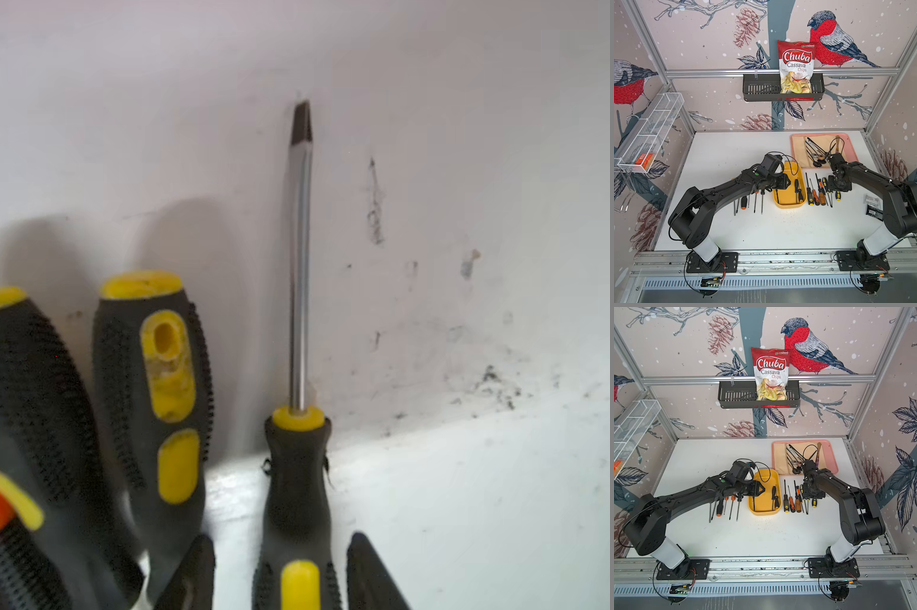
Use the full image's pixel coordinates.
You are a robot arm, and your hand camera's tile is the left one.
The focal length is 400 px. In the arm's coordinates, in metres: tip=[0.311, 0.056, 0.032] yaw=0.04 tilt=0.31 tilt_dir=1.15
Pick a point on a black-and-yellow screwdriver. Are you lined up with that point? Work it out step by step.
Black-and-yellow screwdriver: at (297, 498)
Going straight down, the gripper lands at: (278, 554)
Gap right in the picture ≈ 0.006 m
Gap up in the picture ≈ 0.013 m
Picture right, in the arm's axes = (cos(yaw), sin(yaw)) = (cos(0.04), sin(0.04)) = (0.999, 0.040)
Picture up, in the arm's axes = (-sin(yaw), cos(yaw)) = (-0.040, 0.999)
Move = gap right · picture right + gap up · picture up = 0.006 · (0.999, 0.040) + 0.013 · (-0.040, 0.999) = (0.005, 0.013) m
New position = tip + move = (0.311, 0.056) + (0.005, 0.013) = (0.316, 0.069) m
Length of the move = √(0.005² + 0.013²) = 0.014 m
Lined up (within 0.02 m)? 0.014 < 0.02, so yes
